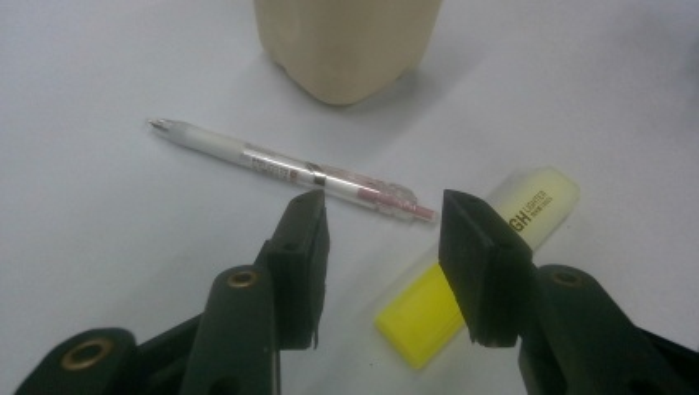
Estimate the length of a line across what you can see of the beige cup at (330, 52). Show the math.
Physical size: about 8.9 cm
Opposite edges: (267, 52), (422, 52)
Apparent size = 422 - 267 = 155 px
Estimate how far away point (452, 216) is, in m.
0.10
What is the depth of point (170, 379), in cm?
6.1
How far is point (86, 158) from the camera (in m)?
0.17
